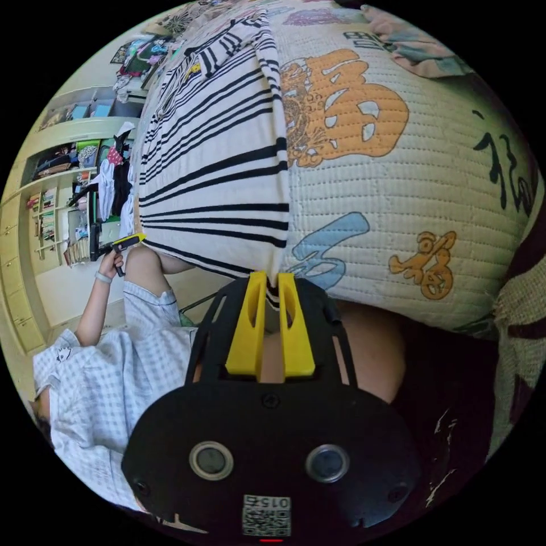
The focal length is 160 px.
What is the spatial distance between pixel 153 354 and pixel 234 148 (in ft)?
1.130

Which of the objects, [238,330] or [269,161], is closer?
[238,330]

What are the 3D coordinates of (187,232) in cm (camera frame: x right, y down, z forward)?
(-13.9, -7.2, 22.9)

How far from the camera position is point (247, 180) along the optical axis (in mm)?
140

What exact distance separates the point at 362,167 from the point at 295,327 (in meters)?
0.113

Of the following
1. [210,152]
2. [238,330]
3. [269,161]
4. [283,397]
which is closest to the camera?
[283,397]

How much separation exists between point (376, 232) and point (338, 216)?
29 mm

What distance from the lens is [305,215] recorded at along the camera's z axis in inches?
4.69

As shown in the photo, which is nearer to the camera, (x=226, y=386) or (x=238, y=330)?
(x=226, y=386)

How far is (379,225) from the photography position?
9.1cm

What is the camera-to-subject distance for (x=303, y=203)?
0.117 meters

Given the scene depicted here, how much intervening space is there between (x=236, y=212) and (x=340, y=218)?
0.108 m

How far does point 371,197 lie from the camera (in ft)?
0.291

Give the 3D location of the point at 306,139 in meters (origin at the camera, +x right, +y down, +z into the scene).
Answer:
(0.026, -0.113, 0.099)

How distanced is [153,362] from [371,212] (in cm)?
36.2

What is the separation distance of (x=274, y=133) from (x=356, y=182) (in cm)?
8.7

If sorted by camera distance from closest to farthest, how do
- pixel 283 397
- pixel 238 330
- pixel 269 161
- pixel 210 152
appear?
pixel 283 397, pixel 238 330, pixel 269 161, pixel 210 152

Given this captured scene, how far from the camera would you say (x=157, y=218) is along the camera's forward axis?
0.295m

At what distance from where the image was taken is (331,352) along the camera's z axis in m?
0.064

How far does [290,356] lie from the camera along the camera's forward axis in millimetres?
63

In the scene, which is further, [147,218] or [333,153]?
[147,218]

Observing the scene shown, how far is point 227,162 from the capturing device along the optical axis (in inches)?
5.78

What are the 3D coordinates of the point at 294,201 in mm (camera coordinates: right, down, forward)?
(17, -62, 121)
